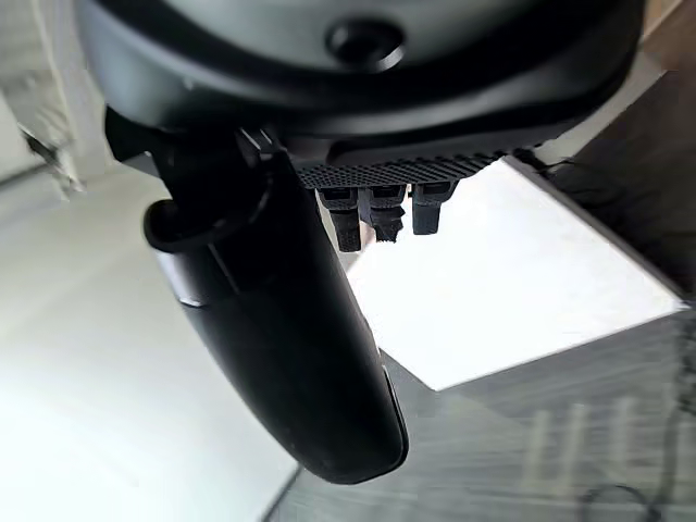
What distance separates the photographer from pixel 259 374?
0.218ft

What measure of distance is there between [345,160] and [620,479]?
2.102 feet

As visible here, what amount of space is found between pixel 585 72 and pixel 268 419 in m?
0.085

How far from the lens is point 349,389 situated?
73 millimetres

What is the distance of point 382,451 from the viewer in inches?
3.27

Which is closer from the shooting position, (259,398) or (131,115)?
(131,115)

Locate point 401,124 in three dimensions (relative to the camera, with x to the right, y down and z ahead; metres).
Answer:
(0.009, -0.023, 0.052)

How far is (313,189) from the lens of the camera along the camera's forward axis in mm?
87

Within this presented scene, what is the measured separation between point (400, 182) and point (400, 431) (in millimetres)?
69

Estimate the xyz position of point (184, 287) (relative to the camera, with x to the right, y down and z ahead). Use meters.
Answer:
(-0.028, 0.003, 0.057)

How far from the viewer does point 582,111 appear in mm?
52

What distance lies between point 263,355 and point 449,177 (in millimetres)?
68

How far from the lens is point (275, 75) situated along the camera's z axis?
45 millimetres

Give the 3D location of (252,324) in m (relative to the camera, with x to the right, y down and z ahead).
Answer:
(-0.017, 0.010, 0.061)

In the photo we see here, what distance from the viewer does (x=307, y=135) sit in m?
0.053

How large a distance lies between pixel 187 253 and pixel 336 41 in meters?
0.038

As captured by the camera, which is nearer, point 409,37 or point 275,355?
point 409,37

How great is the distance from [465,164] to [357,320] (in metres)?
0.043

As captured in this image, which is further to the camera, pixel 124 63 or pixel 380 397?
pixel 380 397

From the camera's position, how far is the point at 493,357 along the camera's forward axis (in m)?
0.810

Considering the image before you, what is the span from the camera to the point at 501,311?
28.42 inches
